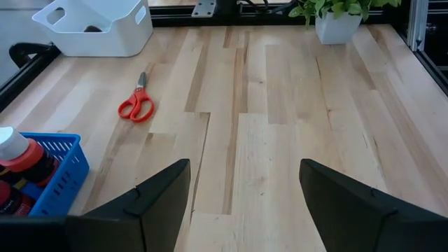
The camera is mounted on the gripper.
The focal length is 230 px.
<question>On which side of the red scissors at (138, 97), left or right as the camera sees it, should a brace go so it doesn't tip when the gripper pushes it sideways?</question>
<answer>left</answer>
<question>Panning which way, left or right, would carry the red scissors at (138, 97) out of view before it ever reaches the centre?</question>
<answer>right</answer>
